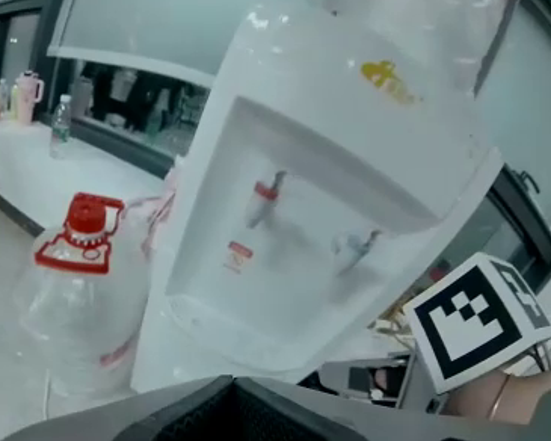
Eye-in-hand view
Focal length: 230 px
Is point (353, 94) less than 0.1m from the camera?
No

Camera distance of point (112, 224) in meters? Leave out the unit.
0.364

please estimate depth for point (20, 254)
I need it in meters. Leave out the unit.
0.559

